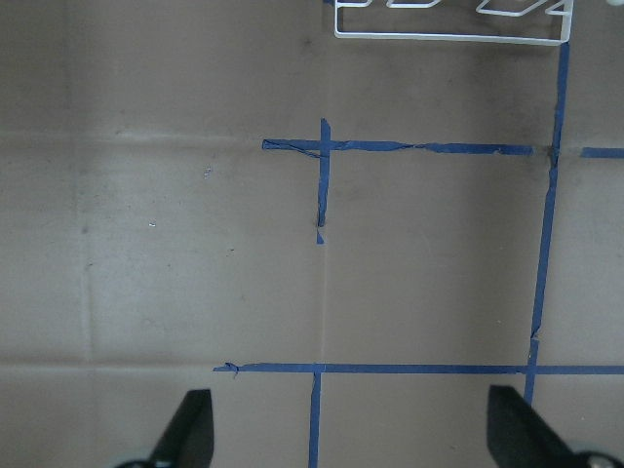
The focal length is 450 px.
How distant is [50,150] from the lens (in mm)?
452

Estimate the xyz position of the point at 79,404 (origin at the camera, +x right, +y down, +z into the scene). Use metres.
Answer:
(-0.258, 0.187, 0.496)

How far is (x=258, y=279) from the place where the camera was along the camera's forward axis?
48.0cm

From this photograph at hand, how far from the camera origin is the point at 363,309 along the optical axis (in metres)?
0.49

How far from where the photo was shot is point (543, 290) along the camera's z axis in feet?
1.61

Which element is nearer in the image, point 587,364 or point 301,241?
point 301,241

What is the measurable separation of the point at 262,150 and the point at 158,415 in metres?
0.31

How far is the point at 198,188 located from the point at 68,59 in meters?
0.17

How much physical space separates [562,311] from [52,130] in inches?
22.29

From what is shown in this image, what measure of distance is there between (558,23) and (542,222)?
0.20 metres

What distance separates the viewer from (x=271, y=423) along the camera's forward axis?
19.95 inches

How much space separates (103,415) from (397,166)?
419 mm

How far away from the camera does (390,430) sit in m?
0.51

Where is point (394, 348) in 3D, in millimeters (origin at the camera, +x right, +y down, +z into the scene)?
(88, 125, 497)

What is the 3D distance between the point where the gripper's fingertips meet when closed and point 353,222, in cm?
32.2

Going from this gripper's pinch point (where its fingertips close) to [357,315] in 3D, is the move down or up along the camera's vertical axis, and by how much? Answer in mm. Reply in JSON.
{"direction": "down", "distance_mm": 30}

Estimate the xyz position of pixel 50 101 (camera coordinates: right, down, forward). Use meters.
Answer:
(-0.260, -0.130, 0.445)

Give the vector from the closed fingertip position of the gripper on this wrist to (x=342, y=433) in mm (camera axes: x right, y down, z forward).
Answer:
(21, 167, 351)

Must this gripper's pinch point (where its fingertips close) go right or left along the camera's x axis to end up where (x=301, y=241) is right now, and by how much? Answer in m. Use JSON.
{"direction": "left", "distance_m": 0.025}

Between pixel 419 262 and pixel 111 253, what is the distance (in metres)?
0.32

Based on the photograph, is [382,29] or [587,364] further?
[587,364]

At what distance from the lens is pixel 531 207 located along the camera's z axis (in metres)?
0.48

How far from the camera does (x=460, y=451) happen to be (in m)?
0.52

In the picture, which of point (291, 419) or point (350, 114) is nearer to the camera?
point (350, 114)

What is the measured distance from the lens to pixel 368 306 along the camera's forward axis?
0.49 metres
